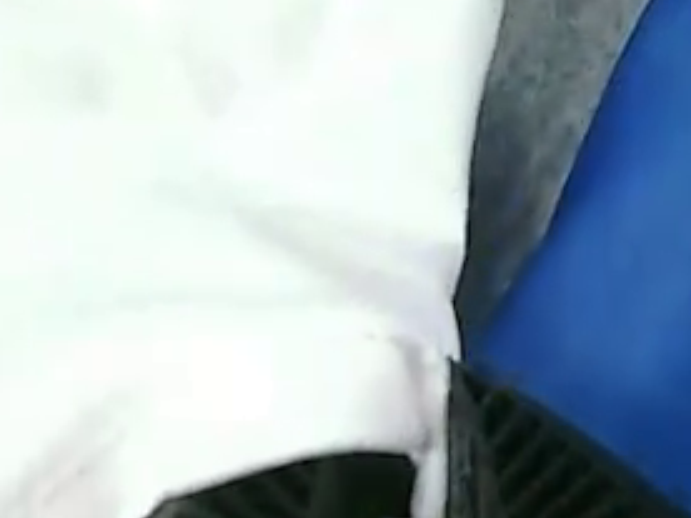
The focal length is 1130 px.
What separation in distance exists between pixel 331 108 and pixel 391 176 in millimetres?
12

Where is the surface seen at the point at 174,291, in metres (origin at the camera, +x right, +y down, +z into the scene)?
(-0.019, 0.004, 0.133)

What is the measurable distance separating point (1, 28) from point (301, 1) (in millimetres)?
36

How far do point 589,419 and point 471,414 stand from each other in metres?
0.03

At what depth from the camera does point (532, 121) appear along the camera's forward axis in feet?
0.57

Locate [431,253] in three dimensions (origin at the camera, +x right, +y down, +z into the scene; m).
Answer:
(0.011, -0.001, 0.140)

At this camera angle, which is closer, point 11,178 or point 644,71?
point 11,178

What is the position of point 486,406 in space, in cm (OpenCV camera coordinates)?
(1.5, 1.6, 12.4)

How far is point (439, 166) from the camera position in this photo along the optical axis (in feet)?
0.47

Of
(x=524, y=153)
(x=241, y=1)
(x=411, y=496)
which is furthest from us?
(x=524, y=153)

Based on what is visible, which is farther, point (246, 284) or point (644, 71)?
point (644, 71)

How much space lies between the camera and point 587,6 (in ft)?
0.59

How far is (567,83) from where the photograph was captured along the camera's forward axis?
177 mm

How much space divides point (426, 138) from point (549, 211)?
38mm

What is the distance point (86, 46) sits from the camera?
14.6 centimetres

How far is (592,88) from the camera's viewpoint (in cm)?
17.8

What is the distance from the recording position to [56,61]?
0.475 feet

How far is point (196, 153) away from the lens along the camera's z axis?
0.466 feet

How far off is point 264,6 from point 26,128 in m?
0.03

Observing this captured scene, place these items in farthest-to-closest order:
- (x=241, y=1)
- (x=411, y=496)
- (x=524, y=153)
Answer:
1. (x=524, y=153)
2. (x=241, y=1)
3. (x=411, y=496)

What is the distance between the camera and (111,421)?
12.6cm

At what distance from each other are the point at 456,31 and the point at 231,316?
4.8 cm
